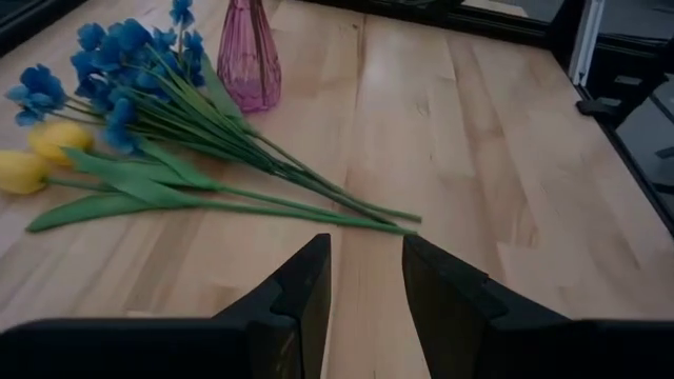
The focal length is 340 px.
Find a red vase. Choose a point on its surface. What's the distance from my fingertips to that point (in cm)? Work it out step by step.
Where the fingertips would meet: at (370, 252), depth ≈ 11.0 cm
Red vase: at (249, 67), depth ≈ 34.0 cm
Forward = object depth − fingertip depth = 34.0 − 11.0 = 23.0 cm
Right of the fingertips ≈ -10.0 cm
Down from the fingertips ≈ -14.4 cm
Distance = √(forward² + right² + down²) = √(23.0² + (-10.0)² + (-14.4)²) = 28.9 cm
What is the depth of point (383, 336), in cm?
23.8
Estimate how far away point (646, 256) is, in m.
0.323
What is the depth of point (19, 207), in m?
0.258
